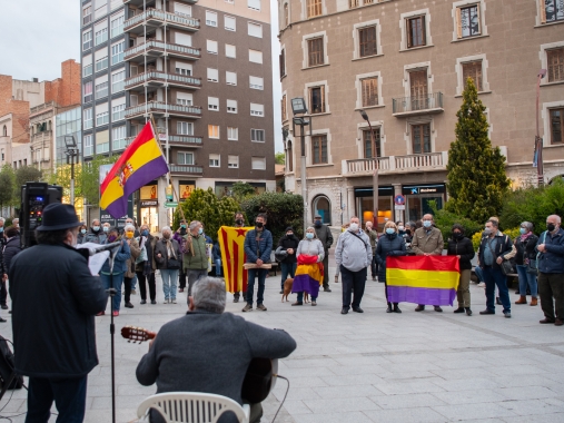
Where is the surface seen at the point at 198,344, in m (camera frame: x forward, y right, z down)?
(3.23, -0.47, 0.75)

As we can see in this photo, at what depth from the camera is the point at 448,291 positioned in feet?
38.4

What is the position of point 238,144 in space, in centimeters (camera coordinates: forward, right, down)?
(5712, -433, -670)

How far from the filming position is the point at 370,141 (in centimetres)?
3894

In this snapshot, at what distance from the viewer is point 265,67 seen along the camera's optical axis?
197 feet

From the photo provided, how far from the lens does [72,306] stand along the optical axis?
3.74 metres

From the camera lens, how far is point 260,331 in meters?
3.37

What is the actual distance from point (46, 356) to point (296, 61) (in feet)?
128

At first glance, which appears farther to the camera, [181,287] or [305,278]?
[181,287]

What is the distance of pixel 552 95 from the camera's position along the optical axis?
1345 inches

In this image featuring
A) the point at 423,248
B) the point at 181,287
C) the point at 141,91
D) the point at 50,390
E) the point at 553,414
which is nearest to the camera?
the point at 50,390

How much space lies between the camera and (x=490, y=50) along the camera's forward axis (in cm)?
3546

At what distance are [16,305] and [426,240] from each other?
32.1 feet

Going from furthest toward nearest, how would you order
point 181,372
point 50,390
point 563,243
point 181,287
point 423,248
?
1. point 181,287
2. point 423,248
3. point 563,243
4. point 50,390
5. point 181,372

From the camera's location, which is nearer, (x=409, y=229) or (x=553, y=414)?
(x=553, y=414)

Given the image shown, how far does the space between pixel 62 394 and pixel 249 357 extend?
1402 mm

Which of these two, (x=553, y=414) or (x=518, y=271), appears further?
(x=518, y=271)

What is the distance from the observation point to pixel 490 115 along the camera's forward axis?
117 feet

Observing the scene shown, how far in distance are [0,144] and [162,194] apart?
3676 centimetres

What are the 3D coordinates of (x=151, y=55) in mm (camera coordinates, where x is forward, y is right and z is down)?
(52203, -11915, -14301)

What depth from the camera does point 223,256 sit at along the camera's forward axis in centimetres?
1356

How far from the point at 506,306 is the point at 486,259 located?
94cm

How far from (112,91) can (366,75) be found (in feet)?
94.9
